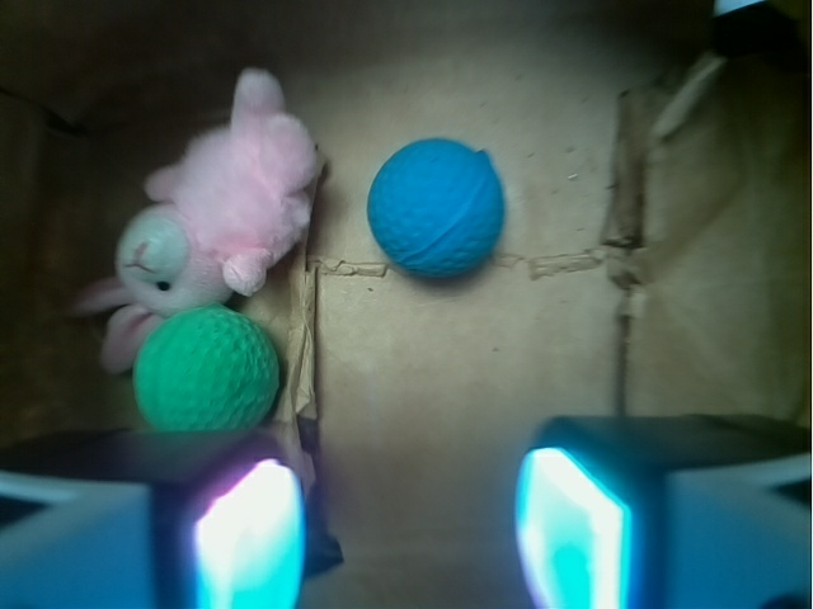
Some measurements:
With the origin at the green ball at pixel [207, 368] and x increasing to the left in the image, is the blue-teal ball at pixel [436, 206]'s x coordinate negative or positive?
negative
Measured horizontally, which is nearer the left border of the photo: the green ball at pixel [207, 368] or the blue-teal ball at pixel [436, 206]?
the green ball
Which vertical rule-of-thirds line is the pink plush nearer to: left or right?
left
